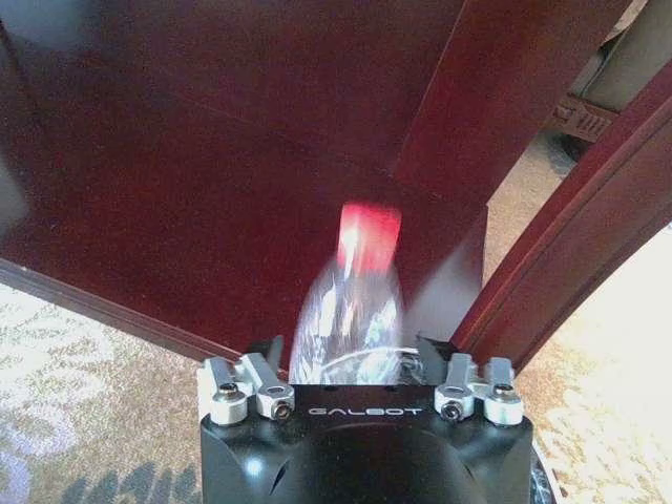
(1) From the camera, how far is point (37, 244)? (Unit: inches) A rough figure will do. Digits only.
Solution: 21
(2) How far is point (329, 148) from me, looking through this camera? (Unit: inches) A rough figure will do. Digits only.
Solution: 31
(3) the camera and point (111, 123) less than 37 inches apart? Return a boolean.
Solution: true
